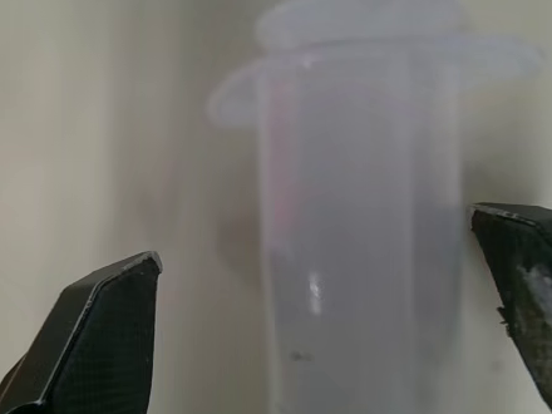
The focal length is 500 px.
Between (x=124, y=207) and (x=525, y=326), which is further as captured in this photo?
(x=124, y=207)

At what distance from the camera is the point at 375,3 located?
0.284ft

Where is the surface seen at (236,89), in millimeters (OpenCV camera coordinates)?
(-9, -27, 115)

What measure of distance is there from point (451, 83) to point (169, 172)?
0.067m

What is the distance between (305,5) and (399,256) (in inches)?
1.82

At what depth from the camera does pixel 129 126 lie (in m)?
0.124

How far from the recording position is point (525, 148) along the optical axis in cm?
10.3

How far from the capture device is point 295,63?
0.280 ft

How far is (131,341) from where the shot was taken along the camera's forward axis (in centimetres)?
8.3

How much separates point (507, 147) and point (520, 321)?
0.127 feet

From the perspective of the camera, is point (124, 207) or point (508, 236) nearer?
point (508, 236)

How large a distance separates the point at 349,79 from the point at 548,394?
0.059 metres

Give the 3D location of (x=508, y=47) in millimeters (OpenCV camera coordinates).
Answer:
(47, -32, 100)

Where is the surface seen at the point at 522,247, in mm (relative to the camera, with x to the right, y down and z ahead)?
(39, 7, 79)

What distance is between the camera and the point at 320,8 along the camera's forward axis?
8.6 cm

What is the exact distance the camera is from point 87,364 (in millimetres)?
68

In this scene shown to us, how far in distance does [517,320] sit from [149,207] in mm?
84

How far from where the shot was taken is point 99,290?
0.077 meters

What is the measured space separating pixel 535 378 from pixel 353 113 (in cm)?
5.2

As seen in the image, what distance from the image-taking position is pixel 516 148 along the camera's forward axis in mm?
103
